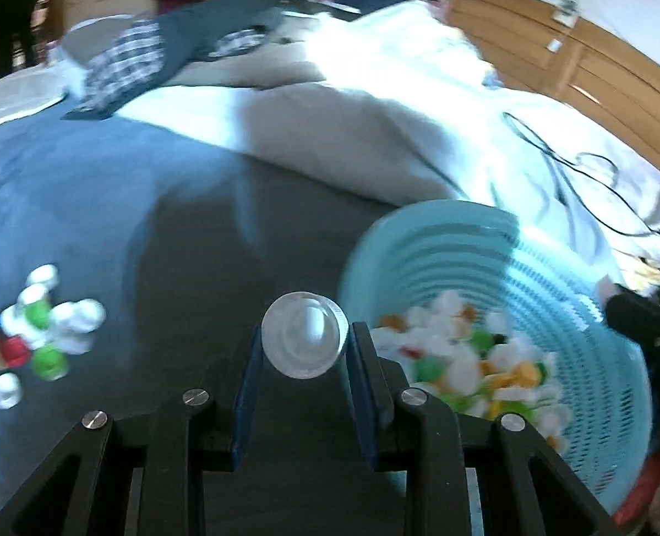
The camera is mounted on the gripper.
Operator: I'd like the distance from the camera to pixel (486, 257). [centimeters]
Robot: 39.4 centimeters
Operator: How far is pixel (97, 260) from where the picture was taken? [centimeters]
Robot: 32.3 centimeters
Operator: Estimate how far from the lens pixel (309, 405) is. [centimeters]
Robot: 27.9 centimeters
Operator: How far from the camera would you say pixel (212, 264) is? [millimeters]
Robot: 364 millimeters
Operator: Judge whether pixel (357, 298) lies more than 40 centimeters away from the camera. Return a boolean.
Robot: false
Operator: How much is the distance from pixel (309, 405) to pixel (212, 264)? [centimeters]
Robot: 19.0 centimeters
